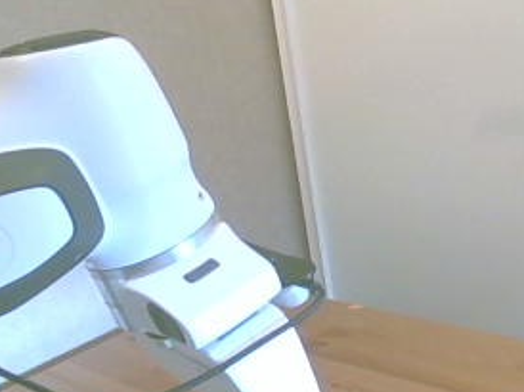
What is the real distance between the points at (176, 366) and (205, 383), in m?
0.05
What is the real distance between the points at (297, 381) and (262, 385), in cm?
2.2
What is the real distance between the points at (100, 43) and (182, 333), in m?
0.17
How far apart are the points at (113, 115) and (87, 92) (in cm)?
1.8
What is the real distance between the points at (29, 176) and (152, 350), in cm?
22.3
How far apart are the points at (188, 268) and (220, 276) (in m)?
0.02
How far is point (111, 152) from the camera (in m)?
0.41
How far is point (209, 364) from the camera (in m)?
0.47
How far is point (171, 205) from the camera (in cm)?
43.7
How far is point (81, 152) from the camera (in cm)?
40.3
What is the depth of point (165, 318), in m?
0.43
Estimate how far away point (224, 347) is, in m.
0.42
